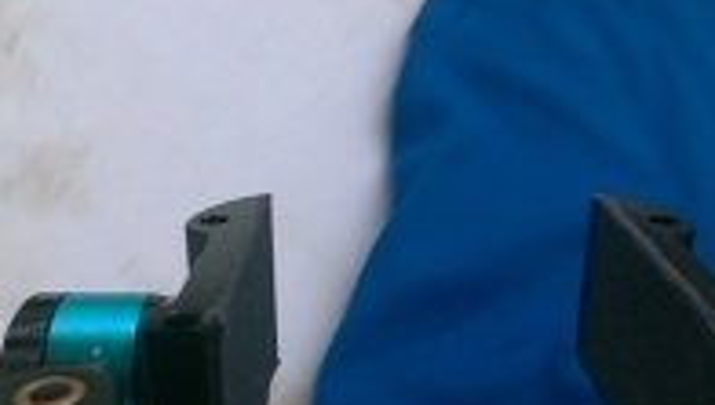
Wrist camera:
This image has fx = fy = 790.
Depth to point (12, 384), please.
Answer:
Point (12, 384) sits about 7.1 centimetres away.
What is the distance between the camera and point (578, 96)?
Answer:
Roughly 22.3 centimetres.
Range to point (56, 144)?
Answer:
That's 16.9 centimetres.
